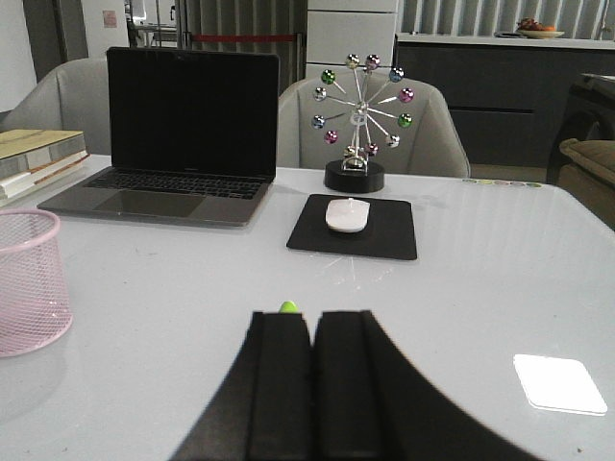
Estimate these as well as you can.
<question>which of the spot at (x=155, y=154) and the spot at (x=481, y=367) does the camera see from farther away
(A) the spot at (x=155, y=154)
(B) the spot at (x=481, y=367)</question>
<answer>(A) the spot at (x=155, y=154)</answer>
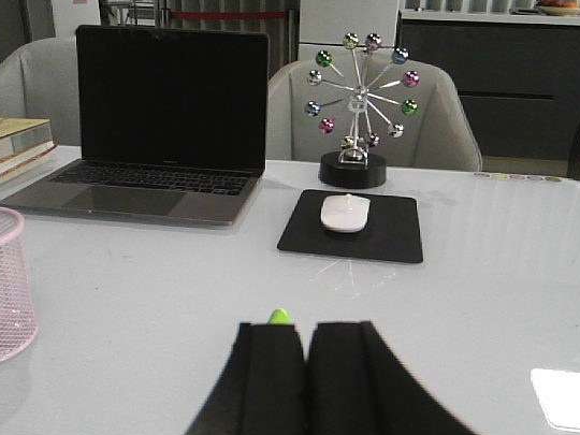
<question>which of the spot at (x=410, y=403) and the spot at (x=350, y=316) does the camera see from farther away
(A) the spot at (x=410, y=403)
(B) the spot at (x=350, y=316)</question>
<answer>(B) the spot at (x=350, y=316)</answer>
